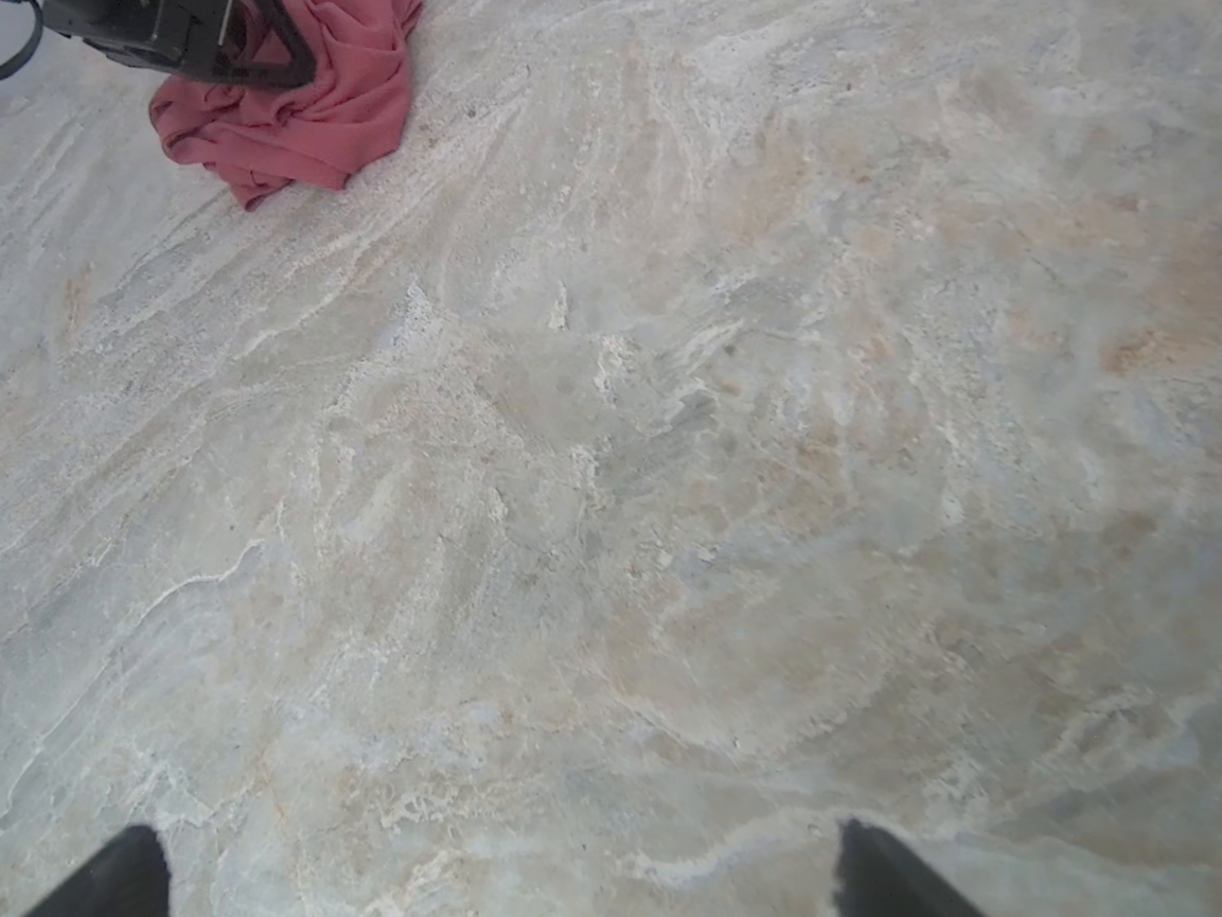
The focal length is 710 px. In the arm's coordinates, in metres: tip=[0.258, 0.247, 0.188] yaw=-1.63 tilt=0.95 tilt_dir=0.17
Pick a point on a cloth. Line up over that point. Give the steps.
Cloth: pixel (271, 139)
Spot straight below the gripper: (658, 835)
Error right in the image ~ -0.174 m
Error up in the image ~ 0.323 m
Image right, in the arm's axes = (cos(yaw), sin(yaw)) = (cos(-1.63), sin(-1.63)) = (-0.059, -0.998)
Image up, in the arm's axes = (-sin(yaw), cos(yaw)) = (0.998, -0.059)
Move = error right * image right + error up * image up = -0.174 * (-0.059, -0.998) + 0.323 * (0.998, -0.059) = (0.333, 0.155) m
Goal = tip + move = (0.258, 0.247) + (0.333, 0.155) = (0.591, 0.402) m
Length of the move = sqrt(0.333**2 + 0.155**2) = 0.367 m
Already lined up (within 0.02 m)? 0.367 >= 0.02, so no
